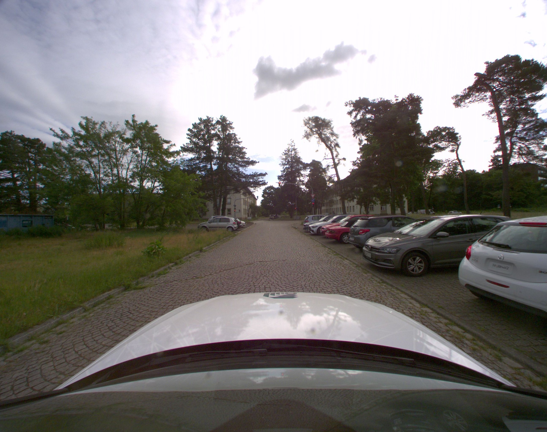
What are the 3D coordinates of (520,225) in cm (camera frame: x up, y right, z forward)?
(-16, 366, 307)

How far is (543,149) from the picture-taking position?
38719mm

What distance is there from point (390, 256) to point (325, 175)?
1412 inches

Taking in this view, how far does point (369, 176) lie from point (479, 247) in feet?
62.5

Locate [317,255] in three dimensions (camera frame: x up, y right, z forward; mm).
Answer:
(-1510, 1538, 7772)

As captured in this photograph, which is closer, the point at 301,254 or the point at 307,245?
the point at 301,254

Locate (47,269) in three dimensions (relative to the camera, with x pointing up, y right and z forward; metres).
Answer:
(-1.53, -6.57, 5.85)

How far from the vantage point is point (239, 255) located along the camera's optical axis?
7964 millimetres

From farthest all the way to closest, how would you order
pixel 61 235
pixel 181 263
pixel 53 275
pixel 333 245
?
pixel 61 235, pixel 333 245, pixel 181 263, pixel 53 275

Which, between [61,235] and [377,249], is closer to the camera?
[377,249]

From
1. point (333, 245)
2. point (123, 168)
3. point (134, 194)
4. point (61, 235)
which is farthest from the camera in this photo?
point (123, 168)

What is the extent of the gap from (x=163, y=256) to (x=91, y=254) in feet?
13.9

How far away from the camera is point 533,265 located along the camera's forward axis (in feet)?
8.53

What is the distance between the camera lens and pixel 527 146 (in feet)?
128

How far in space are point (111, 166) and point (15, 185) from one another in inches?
1695

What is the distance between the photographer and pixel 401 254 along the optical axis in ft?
16.6

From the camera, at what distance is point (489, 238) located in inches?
131

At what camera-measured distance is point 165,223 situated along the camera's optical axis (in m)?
18.1

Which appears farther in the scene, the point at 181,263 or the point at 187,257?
the point at 187,257

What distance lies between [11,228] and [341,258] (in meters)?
21.7

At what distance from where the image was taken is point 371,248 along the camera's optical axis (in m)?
5.90

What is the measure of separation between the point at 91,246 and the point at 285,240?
985 cm

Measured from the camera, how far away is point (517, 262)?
275 centimetres
